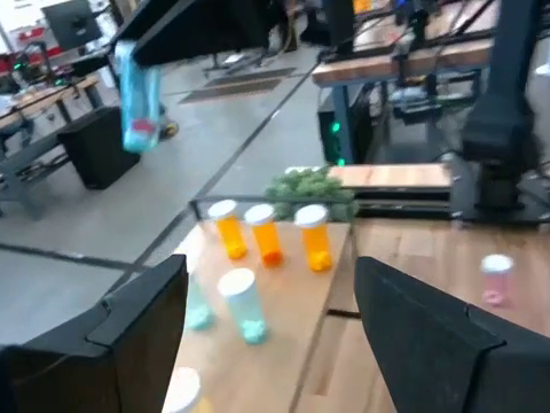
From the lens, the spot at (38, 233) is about 2.70 m away.
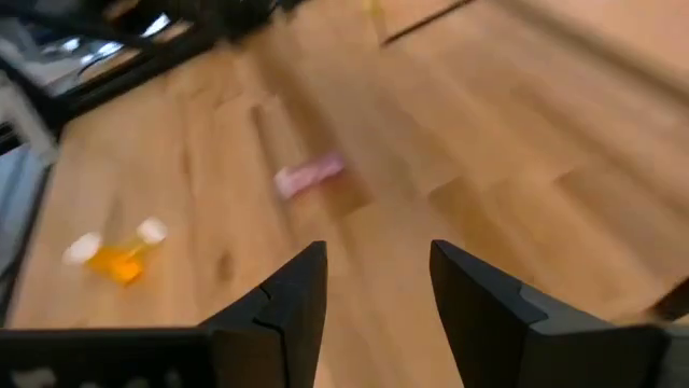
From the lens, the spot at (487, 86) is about 0.36 m away.
